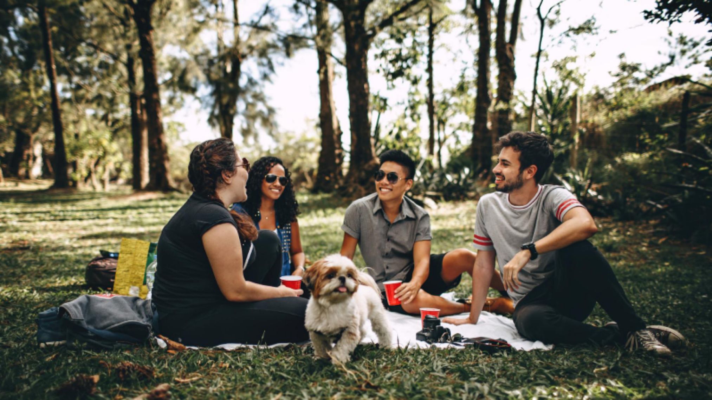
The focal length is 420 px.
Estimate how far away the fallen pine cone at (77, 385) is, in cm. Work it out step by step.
Edge pixels: (55, 391), (97, 382)
Real size ≈ 22.7 cm
Apparent size = √((97 − 55)² + (391 − 382)²) = 43 px
Distance from the camera = focal length × real size ÷ apparent size = 420 × 22.7 ÷ 43 = 221.7 cm
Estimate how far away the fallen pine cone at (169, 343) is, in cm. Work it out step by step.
Edge pixels: (156, 336), (186, 349)
Real size ≈ 21.8 cm
Apparent size = √((186 − 156)² + (349 − 336)²) = 33 px
Distance from the camera = focal length × real size ÷ apparent size = 420 × 21.8 ÷ 33 = 277.5 cm
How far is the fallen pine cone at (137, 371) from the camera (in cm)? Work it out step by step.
Edge pixels: (115, 371), (154, 369)
Real size ≈ 22.3 cm
Apparent size = √((154 − 115)² + (371 − 369)²) = 39 px
Distance from the camera = focal length × real size ÷ apparent size = 420 × 22.3 ÷ 39 = 240.2 cm
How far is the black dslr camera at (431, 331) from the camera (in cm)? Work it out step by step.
Edge pixels: (415, 335), (451, 335)
Real size ≈ 27.6 cm
Apparent size = 451 − 415 = 36 px
Distance from the camera = focal length × real size ÷ apparent size = 420 × 27.6 ÷ 36 = 322.0 cm
